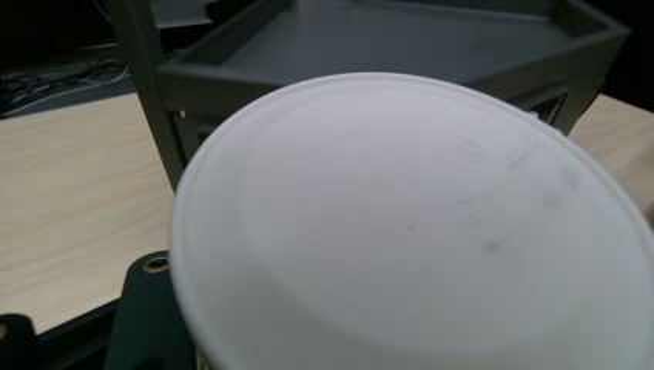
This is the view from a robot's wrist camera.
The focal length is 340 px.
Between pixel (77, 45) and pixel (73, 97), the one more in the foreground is pixel (73, 97).
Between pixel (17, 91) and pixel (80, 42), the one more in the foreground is pixel (17, 91).
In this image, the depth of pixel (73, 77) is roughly 1.91 m.
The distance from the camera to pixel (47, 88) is 1.80 m.
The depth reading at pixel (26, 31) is 1.86 m.
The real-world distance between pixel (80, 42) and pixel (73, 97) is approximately 0.53 m.
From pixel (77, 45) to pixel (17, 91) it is 0.46 m.
